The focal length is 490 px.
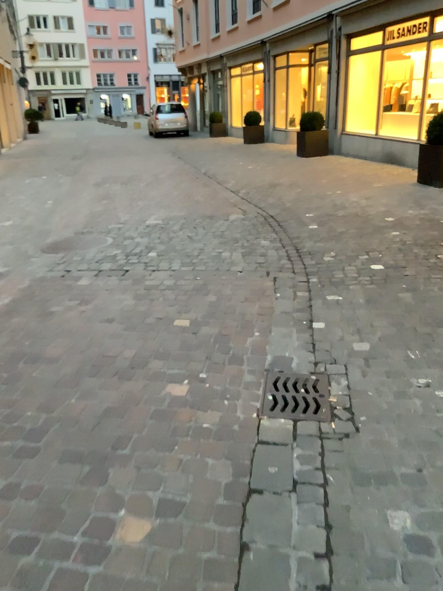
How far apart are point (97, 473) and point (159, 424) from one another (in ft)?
1.20

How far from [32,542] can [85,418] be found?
67 cm

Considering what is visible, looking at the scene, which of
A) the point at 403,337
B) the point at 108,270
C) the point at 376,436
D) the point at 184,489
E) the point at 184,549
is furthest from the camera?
the point at 108,270

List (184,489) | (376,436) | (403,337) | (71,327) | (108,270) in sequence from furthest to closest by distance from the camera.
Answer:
1. (108,270)
2. (71,327)
3. (403,337)
4. (376,436)
5. (184,489)

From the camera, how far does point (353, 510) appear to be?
5.46ft

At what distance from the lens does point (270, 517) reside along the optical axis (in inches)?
65.2

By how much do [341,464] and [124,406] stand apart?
993mm

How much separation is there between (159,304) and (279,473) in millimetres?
1795

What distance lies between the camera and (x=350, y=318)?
3164 millimetres

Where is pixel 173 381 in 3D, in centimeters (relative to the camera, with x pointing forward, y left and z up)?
(249, 24, -46)

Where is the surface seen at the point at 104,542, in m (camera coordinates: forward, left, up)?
(1.54, 0.37, -0.79)

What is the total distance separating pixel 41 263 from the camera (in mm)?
4496

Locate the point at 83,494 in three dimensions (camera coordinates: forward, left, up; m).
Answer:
(1.74, 0.49, -0.73)

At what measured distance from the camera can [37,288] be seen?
151 inches

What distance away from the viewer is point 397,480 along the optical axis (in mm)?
1785

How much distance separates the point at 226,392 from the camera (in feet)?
7.83

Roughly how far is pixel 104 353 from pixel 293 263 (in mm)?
2081

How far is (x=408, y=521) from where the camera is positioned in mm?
1602

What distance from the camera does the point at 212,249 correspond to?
473cm

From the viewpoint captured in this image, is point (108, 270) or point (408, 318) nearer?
point (408, 318)

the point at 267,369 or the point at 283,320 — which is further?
the point at 283,320

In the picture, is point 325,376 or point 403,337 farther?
point 403,337

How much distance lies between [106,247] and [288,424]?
3.23 metres
